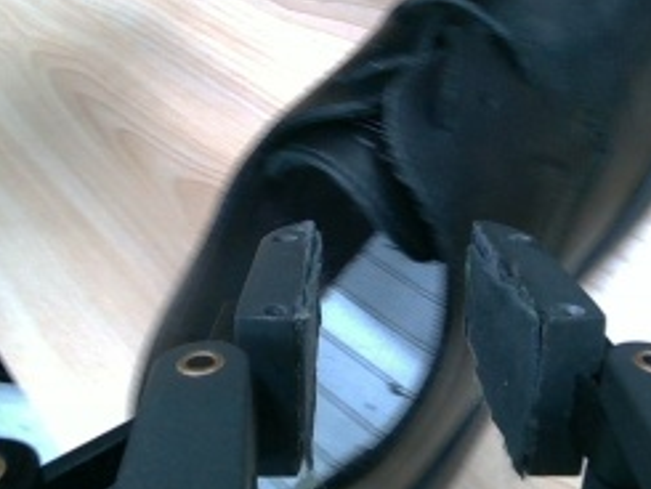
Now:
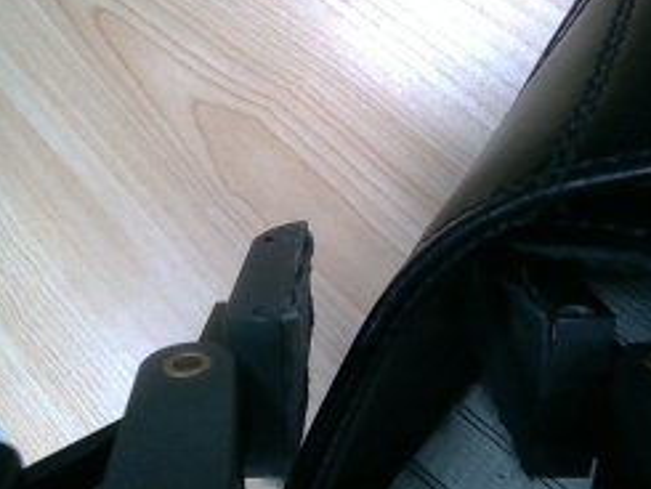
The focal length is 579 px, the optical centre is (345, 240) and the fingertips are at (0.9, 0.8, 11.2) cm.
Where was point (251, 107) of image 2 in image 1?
[212, 180]
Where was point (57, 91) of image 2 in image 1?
[91, 182]
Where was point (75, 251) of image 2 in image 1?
[95, 281]
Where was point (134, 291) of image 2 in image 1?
[131, 301]
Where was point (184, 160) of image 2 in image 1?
[169, 216]
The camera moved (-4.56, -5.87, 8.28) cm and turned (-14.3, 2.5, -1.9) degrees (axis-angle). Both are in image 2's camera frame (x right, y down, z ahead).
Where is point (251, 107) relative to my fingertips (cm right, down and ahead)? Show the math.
Same point in image 1: (212, 180)
Lens distortion: small
With the camera's turn undone = (212, 180) rotated by (14.3, -2.5, 1.9) degrees = (181, 20)
Parallax in y = 20 - 107 = -87 px
Pixels from centre = 20 - 240 = -220 px
Depth = (focal length * move down - pixels from centre * move ahead) / parallax = (579 * (-5.87) - (-220) * 8.28) / (-87) = (-3398.73 - (-1821.6)) / (-87) = -1577.13 / (-87) = 18.1 cm
Right of the camera = (x - centre x) * depth / focal length = (251 - 345) * 18.1 / 579 = -2.9 cm
Down from the camera = (y - centre y) * depth / focal length = (107 - 240) * 18.1 / 579 = -4.2 cm
Offset = (right, down, depth) - fingertips = (-2.9, -4.2, 18.1) - (0.9, 0.8, 11.2) = (-3.8, -5.0, 6.9) cm
Between the fingers? no
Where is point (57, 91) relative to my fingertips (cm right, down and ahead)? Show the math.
Same point in image 1: (91, 182)
Lens distortion: small
With the camera's turn undone = (91, 182) rotated by (14.3, -2.5, 1.9) degrees = (48, 16)
Parallax in y = 16 - 91 = -75 px
Pixels from centre = 16 - 240 = -224 px
Depth = (focal length * move down - pixels from centre * move ahead) / parallax = (579 * (-5.87) - (-224) * 8.28) / (-75) = (-3398.73 - (-1854.72)) / (-75) = -1544.01 / (-75) = 20.6 cm
Right of the camera = (x - centre x) * depth / focal length = (57 - 345) * 20.6 / 579 = -10.2 cm
Down from the camera = (y - centre y) * depth / focal length = (91 - 240) * 20.6 / 579 = -5.3 cm
Offset = (right, down, depth) - fingertips = (-10.2, -5.3, 20.6) - (0.9, 0.8, 11.2) = (-11.1, -6.1, 9.4) cm
Between the fingers? no
